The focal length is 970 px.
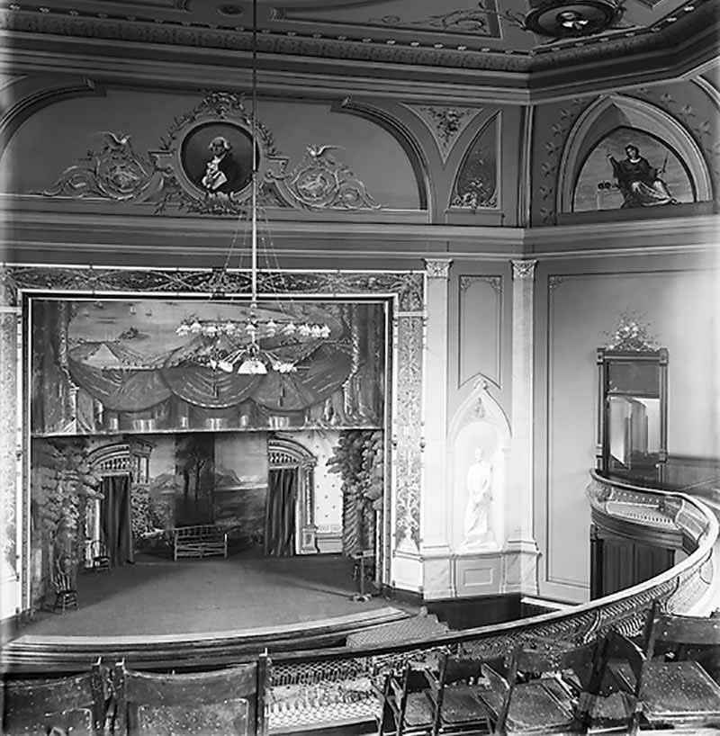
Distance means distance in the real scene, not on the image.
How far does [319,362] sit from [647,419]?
3.84 meters

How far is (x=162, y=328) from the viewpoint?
11.1m

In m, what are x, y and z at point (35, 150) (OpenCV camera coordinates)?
(-3.45, -2.31, 10.29)

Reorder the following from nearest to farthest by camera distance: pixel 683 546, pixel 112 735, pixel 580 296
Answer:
pixel 112 735, pixel 683 546, pixel 580 296

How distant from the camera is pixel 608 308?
445 inches

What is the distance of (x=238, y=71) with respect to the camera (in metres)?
10.1

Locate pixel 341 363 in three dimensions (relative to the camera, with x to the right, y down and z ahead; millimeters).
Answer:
(-221, -59, 11602)

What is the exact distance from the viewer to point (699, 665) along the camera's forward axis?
4781 mm

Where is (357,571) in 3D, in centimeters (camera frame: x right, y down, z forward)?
(-3, 254, 1206)

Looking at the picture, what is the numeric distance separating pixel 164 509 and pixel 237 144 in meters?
4.79

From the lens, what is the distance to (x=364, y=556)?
11938mm

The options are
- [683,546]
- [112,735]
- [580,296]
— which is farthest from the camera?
[580,296]

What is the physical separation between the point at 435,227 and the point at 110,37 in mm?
4203

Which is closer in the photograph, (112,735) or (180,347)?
(112,735)

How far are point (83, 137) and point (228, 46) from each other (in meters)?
1.91

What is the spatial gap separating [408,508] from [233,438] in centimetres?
259

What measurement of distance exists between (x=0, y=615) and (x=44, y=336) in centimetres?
302

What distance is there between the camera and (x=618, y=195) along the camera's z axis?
36.7 ft

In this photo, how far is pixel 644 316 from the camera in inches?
433

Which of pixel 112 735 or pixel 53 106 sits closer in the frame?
pixel 112 735

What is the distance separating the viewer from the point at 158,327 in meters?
11.1

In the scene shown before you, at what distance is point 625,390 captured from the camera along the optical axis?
11.1 m

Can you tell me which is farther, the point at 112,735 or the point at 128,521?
the point at 128,521
